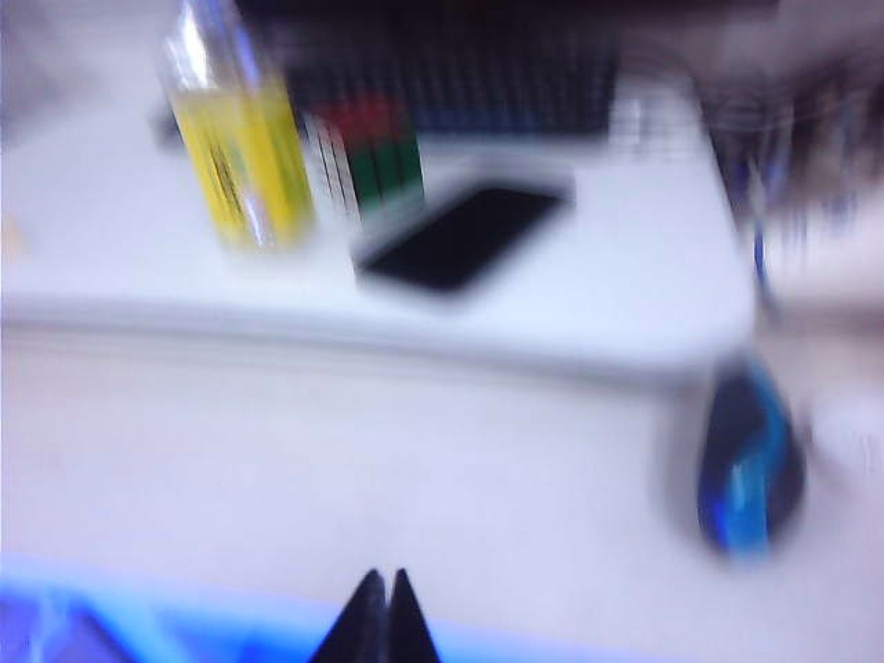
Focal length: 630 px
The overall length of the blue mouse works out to 8 cm.
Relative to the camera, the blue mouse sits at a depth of 25 cm.
